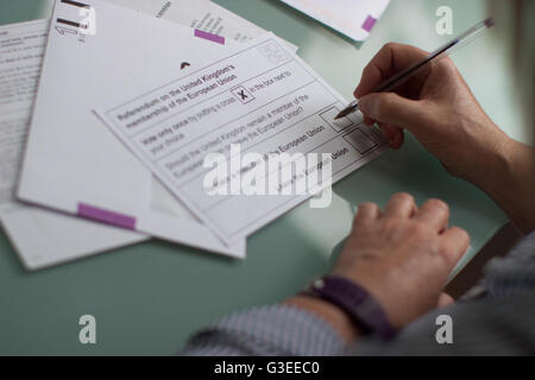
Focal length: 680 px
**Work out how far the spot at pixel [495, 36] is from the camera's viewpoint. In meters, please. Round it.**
Roughly 0.61 m.

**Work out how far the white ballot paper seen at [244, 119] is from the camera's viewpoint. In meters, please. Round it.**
Roughly 0.49 m.

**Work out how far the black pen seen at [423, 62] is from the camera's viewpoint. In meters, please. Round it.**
Roughly 0.50 m.

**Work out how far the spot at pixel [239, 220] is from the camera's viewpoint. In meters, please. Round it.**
Roughly 0.44 m.

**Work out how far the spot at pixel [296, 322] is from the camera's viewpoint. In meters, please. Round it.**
Roughly 0.40 m.

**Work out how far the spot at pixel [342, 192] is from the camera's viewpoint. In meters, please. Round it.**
Roughly 0.48 m.

